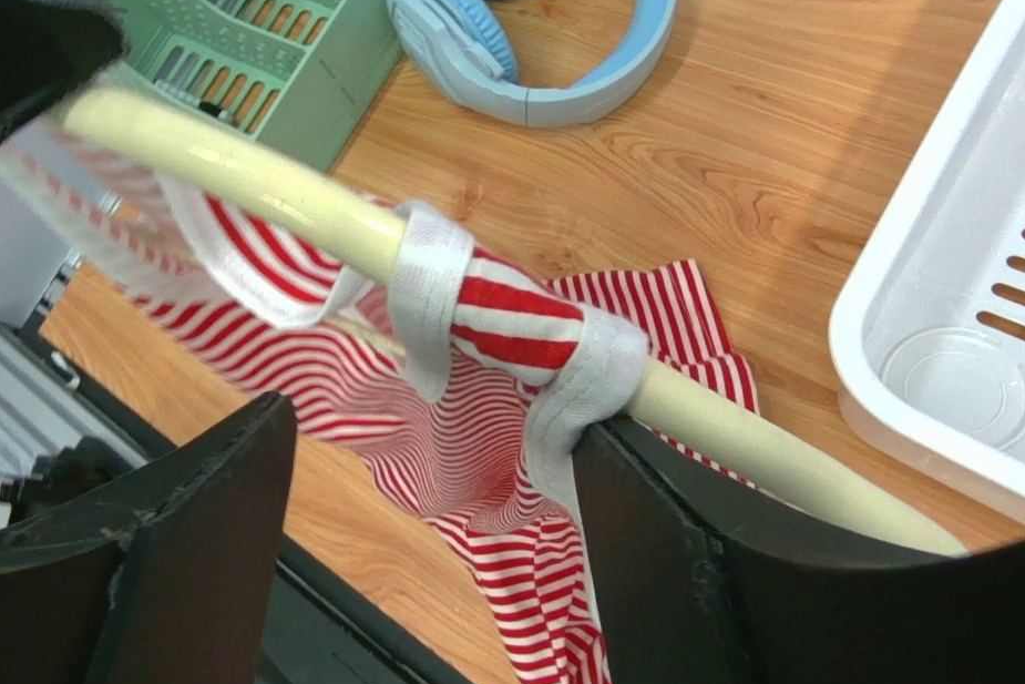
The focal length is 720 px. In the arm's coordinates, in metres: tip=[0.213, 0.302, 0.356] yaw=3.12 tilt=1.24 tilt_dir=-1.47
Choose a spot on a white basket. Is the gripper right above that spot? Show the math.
White basket: pixel (990, 320)
Spot straight below the gripper: (612, 526)
Gap right in the image ≈ 0.219 m
Gap up in the image ≈ 0.103 m
Image right, in the arm's axes = (cos(yaw), sin(yaw)) = (cos(3.12), sin(3.12)) = (-1.000, 0.022)
Image up, in the arm's axes = (-sin(yaw), cos(yaw)) = (-0.022, -1.000)
Move = gap right × image right + gap up × image up = 0.219 × (-1.000, 0.022) + 0.103 × (-0.022, -1.000) = (-0.221, -0.098) m
Goal = tip + move = (0.213, 0.302) + (-0.221, -0.098) = (-0.008, 0.204) m
Distance to move = √((-0.221)² + (-0.098)²) = 0.242 m
Lined up (within 0.02 m)? 0.242 ≥ 0.02, so no
